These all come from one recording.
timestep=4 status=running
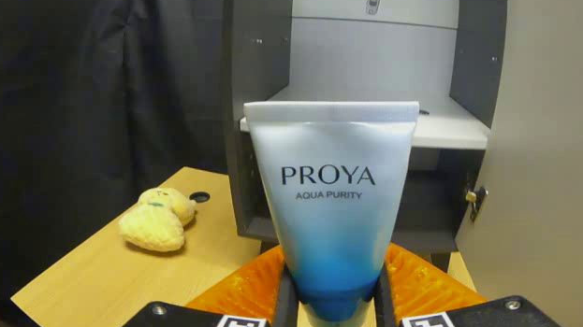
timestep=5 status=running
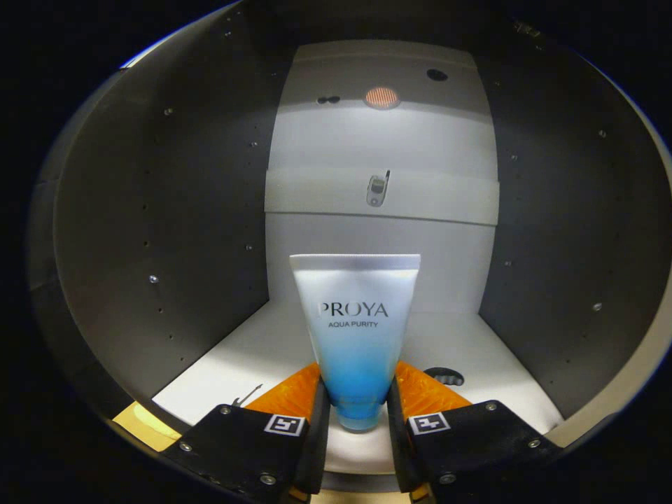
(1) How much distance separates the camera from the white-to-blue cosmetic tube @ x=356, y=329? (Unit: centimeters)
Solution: 8.5
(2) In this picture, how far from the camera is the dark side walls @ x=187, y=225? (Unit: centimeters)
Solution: 18.2
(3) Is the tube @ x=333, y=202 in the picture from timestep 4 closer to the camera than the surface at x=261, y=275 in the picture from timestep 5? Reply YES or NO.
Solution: YES
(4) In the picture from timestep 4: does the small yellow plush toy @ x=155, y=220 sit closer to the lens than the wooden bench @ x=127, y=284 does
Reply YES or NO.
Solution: NO
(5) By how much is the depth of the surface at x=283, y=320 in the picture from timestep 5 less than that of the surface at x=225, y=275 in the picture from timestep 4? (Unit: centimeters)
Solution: 22.1
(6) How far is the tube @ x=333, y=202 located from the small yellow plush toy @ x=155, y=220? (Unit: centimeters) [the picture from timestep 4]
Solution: 54.0
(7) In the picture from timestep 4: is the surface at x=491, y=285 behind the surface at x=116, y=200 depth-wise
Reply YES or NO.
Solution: NO
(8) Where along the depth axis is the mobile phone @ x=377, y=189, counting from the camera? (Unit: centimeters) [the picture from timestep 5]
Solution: 29.1
